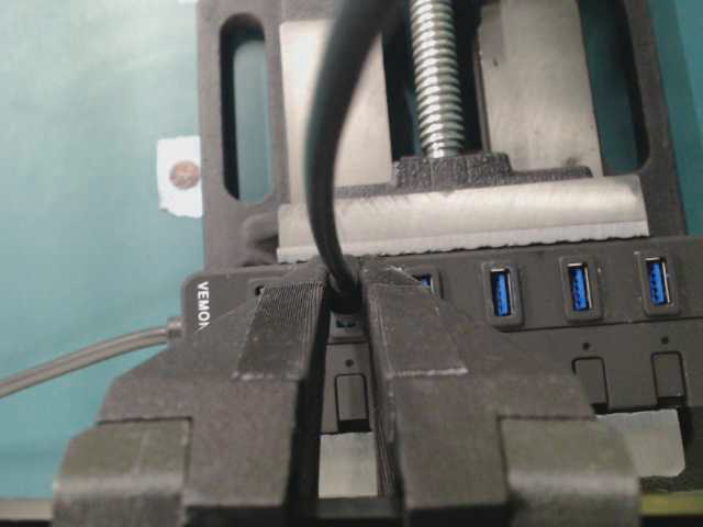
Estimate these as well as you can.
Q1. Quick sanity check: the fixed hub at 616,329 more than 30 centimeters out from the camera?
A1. no

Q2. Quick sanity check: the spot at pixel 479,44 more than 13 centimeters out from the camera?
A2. yes

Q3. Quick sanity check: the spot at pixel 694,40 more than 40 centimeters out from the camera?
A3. no

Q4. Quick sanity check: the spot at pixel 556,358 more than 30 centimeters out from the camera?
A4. no

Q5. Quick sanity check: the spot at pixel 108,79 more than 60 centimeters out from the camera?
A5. no

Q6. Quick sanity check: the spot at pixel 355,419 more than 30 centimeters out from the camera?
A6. no

